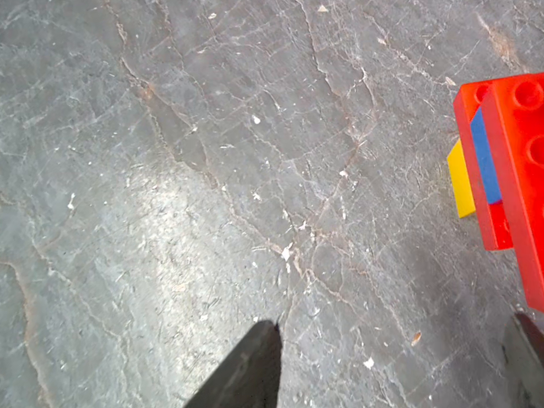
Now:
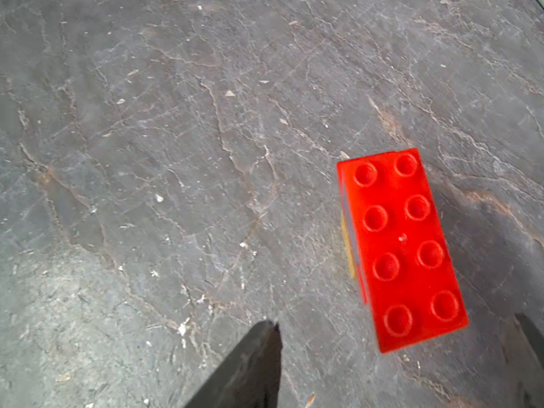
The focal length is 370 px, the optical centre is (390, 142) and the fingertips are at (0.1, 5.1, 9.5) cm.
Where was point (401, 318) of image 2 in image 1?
out of view
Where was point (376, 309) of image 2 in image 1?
out of view
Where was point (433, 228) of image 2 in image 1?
out of view
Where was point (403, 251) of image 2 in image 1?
out of view
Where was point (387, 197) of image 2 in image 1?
out of view
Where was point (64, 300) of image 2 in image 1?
[174, 215]
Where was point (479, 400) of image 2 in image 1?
out of view
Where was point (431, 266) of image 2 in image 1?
out of view
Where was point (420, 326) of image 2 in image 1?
out of view
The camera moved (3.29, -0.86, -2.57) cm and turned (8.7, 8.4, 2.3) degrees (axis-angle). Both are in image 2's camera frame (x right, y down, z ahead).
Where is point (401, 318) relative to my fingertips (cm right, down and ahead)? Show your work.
Match in image 1: out of view, so can't triangulate
Depth ≈ 12.2 cm
Right of the camera ≈ 0.4 cm
Down from the camera ≈ 5.4 cm
From the fingertips = (right, down, depth) - fingertips = (0.4, 5.4, 12.2) - (0.1, 5.1, 9.5) = (0.3, 0.3, 2.7) cm
Would the fingertips close on that exact spot? no
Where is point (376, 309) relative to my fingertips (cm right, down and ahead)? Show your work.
Match in image 1: out of view, so can't triangulate
Depth ≈ 12.2 cm
Right of the camera ≈ -0.4 cm
Down from the camera ≈ 5.1 cm
From the fingertips = (right, down, depth) - fingertips = (-0.4, 5.1, 12.2) - (0.1, 5.1, 9.5) = (-0.5, 0.0, 2.7) cm
Would the fingertips close on that exact spot? no
